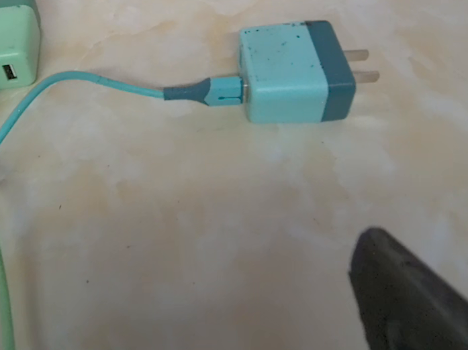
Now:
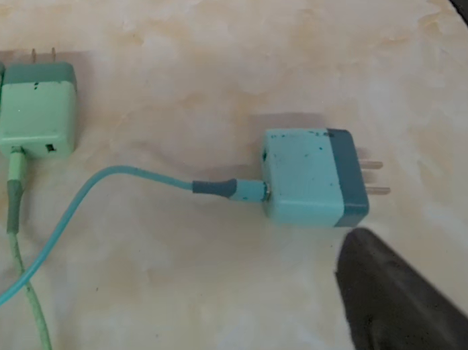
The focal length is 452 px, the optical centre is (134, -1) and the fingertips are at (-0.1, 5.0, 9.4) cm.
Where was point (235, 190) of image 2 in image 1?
[209, 89]
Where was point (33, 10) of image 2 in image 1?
out of view
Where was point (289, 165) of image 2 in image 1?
[265, 55]
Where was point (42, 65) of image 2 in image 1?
out of view
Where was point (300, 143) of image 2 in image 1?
[276, 34]
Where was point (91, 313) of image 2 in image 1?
[53, 232]
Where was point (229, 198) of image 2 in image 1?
[204, 103]
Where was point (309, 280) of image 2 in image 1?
[300, 178]
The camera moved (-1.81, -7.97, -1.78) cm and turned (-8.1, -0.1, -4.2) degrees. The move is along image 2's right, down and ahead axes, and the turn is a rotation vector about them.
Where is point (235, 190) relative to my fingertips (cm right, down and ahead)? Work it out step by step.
Match in image 1: (209, 89)
Lens distortion: small
Corrected for the turn = (209, 89) rotated by (8.1, 0.1, 4.2) degrees = (204, 29)
Parallax in y = 29 - 190 = -161 px
Pixels from centre = 29 - (-1) = 30 px
Depth = (focal length * move down - pixels from centre * move ahead) / parallax = (452 * (-7.97) - 30 * (-1.78)) / (-161) = (-3602.44 - (-53.4)) / (-161) = -3549.04 / (-161) = 22.0 cm
Right of the camera: about 4.9 cm
Down from the camera: about 8.7 cm
From the fingertips = (right, down, depth) - fingertips = (4.9, 8.7, 22.0) - (-0.1, 5.0, 9.4) = (5.0, 3.7, 12.6) cm
Would closing now pinch that exact spot? no
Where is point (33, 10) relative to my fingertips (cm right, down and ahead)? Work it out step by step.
Match in image 1: out of view, so can't triangulate
Depth by eye: about 32.7 cm
Right of the camera = (x - centre x) * depth / focal length = (33 - 134) * 32.7 / 452 = -7.3 cm
Down from the camera = (y - centre y) * depth / focal length = (10 - (-1)) * 32.7 / 452 = 0.8 cm
From the fingertips = (right, down, depth) - fingertips = (-7.3, 0.8, 32.7) - (-0.1, 5.0, 9.4) = (-7.2, -4.2, 23.3) cm
Would closing now pinch that exact spot? no
